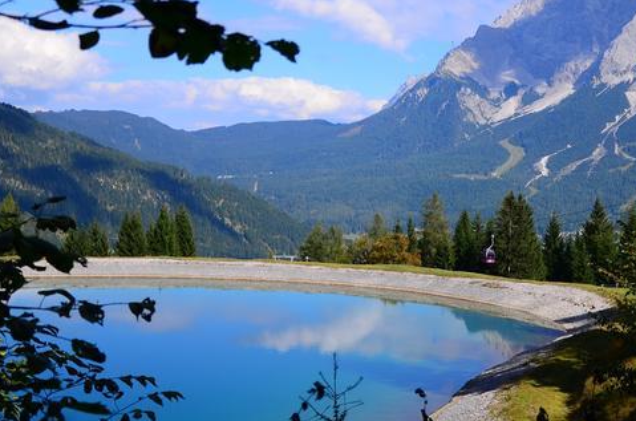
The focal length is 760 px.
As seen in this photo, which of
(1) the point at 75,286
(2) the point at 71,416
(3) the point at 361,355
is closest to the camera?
(2) the point at 71,416

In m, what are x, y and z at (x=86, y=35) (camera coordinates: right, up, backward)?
(-0.69, 0.52, -2.24)

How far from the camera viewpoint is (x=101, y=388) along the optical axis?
13.0 feet

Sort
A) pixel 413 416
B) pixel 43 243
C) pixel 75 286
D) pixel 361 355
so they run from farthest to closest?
pixel 75 286, pixel 361 355, pixel 413 416, pixel 43 243

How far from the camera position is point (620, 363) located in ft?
63.9

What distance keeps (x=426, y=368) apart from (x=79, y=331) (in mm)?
15631

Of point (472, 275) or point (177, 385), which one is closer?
point (177, 385)

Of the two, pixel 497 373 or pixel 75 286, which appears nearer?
pixel 497 373

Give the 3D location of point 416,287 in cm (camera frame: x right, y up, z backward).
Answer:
(814, -625, -6404)

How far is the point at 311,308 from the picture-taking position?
5537cm

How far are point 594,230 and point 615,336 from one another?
5202 cm

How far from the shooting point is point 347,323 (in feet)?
159

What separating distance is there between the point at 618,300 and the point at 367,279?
50.3 m

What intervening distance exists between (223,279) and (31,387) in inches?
2629

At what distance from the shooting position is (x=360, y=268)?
69881 mm

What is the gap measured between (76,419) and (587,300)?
123ft

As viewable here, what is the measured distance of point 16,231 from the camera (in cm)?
279

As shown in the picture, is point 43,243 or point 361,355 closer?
point 43,243

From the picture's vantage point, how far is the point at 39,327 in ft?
9.49

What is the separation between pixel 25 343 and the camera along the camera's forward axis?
3.48 m

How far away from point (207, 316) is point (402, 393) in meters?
22.7

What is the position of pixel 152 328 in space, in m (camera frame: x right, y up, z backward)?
(-9.43, -6.62, -44.60)

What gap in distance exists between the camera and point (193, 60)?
2099mm
